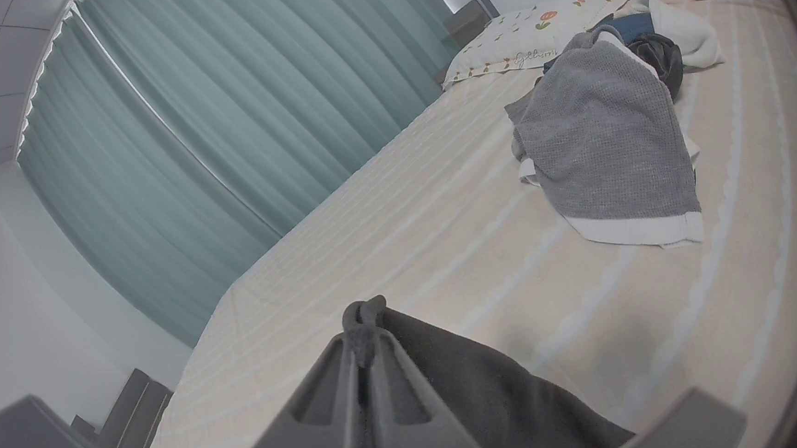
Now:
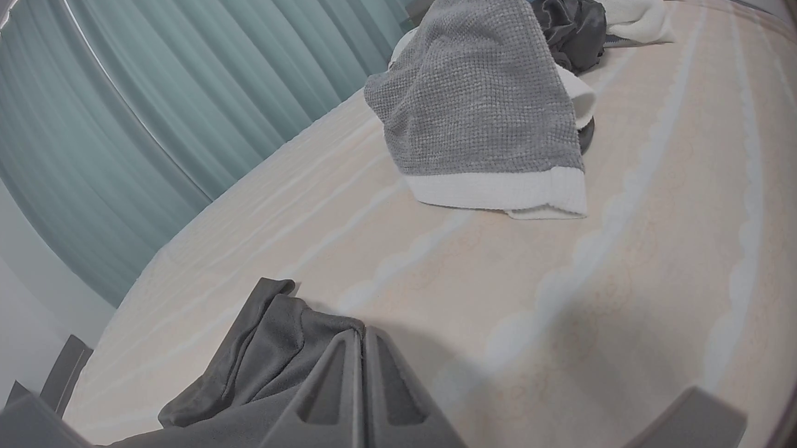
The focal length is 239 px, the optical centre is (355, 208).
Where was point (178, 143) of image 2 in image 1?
[241, 181]
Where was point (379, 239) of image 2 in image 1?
[569, 276]
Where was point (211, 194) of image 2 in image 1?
[278, 228]
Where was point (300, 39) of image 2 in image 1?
[350, 68]
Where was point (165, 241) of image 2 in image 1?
[232, 275]
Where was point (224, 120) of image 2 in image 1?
[285, 154]
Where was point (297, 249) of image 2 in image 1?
[476, 292]
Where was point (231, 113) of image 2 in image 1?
[291, 148]
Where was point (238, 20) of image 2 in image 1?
[287, 57]
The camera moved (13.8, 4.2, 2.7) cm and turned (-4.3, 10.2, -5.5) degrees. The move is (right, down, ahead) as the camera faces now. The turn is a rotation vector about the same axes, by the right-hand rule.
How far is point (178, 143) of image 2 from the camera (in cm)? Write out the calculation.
Match in image 1: (241, 181)
Lens distortion: too large to triangulate
Depth ≈ 118.5 cm
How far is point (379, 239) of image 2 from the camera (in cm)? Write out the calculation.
Match in image 1: (569, 276)
Lens distortion: too large to triangulate
Depth ≈ 17.7 cm
